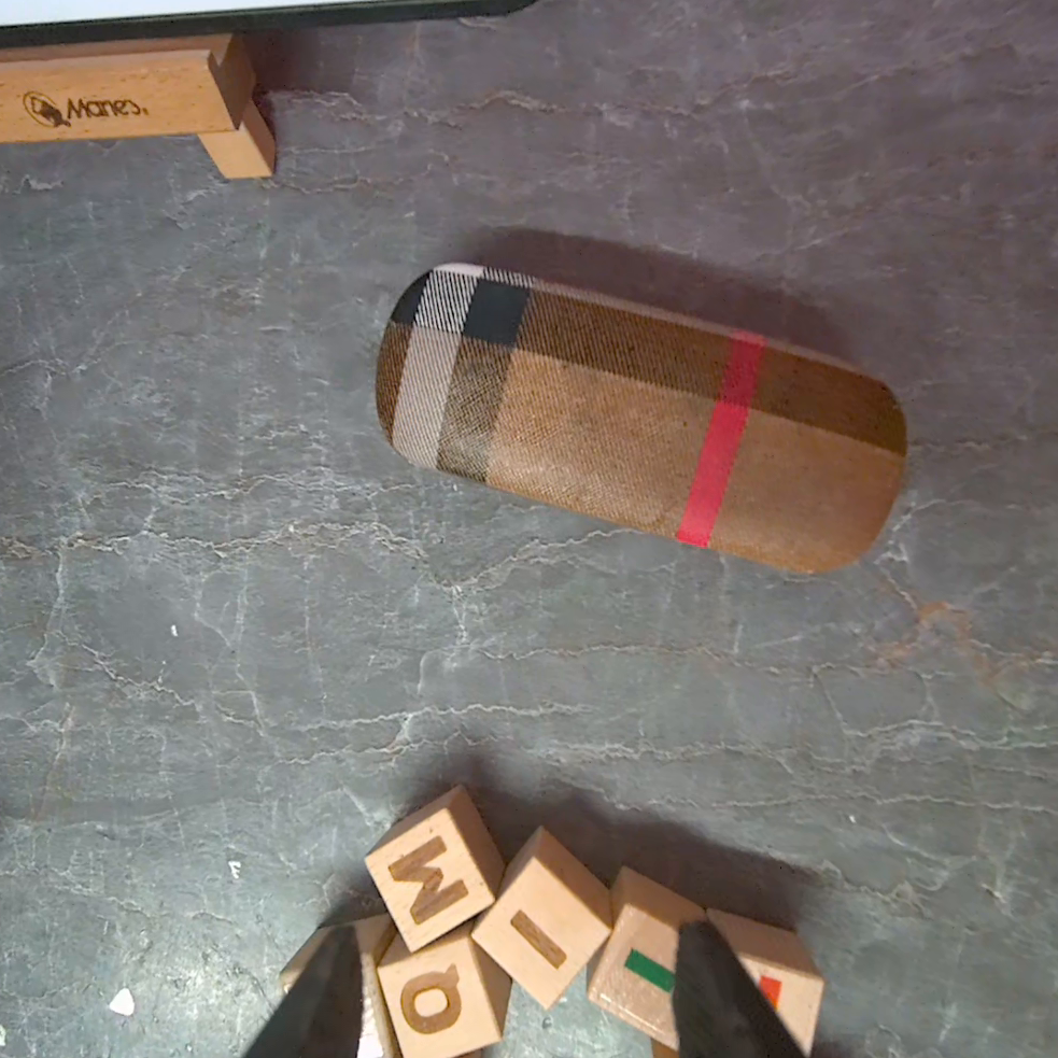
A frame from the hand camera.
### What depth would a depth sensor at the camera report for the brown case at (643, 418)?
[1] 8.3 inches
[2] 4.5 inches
1

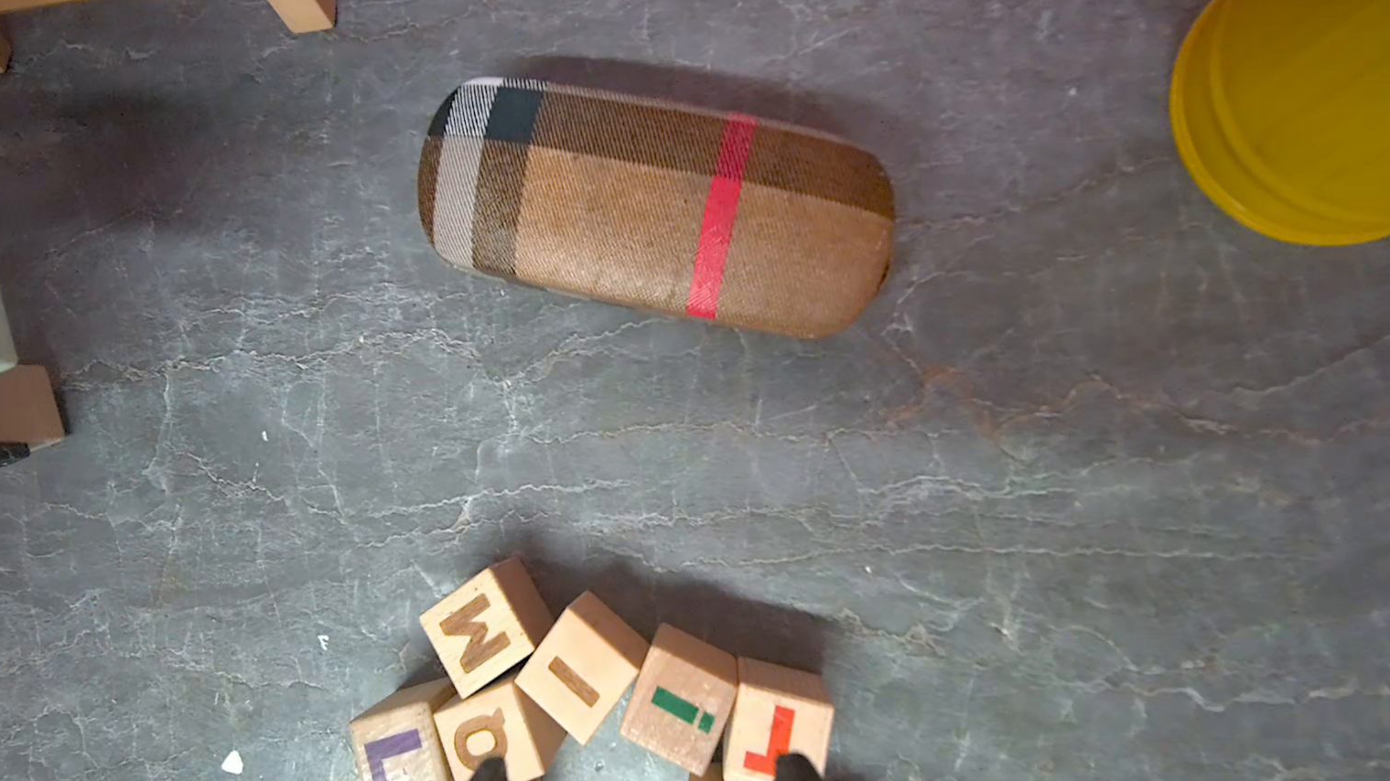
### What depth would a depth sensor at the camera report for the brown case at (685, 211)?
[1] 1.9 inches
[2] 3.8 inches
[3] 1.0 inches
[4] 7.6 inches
4

